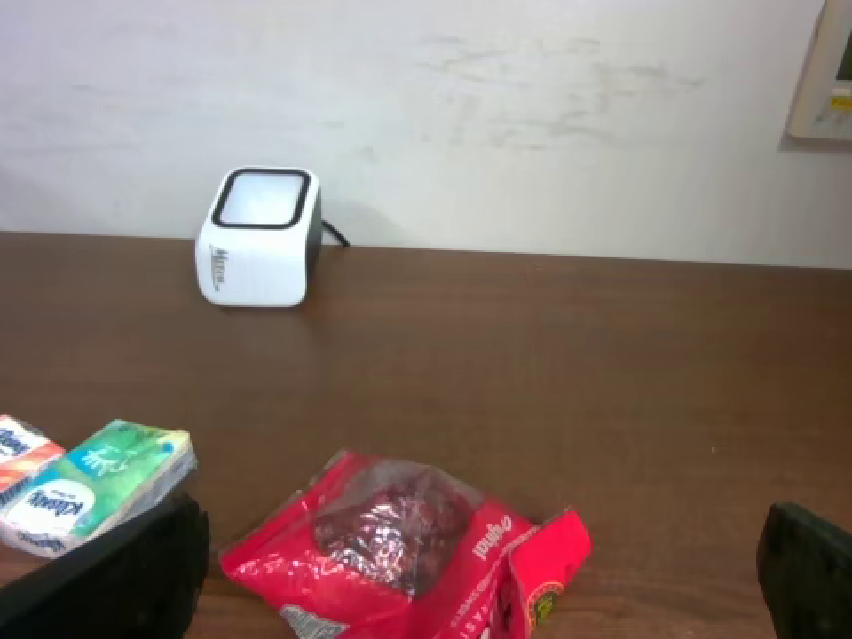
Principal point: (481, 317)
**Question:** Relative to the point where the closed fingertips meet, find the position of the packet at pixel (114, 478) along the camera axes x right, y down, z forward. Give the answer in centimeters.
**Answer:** (-18.2, 4.5, 18.9)

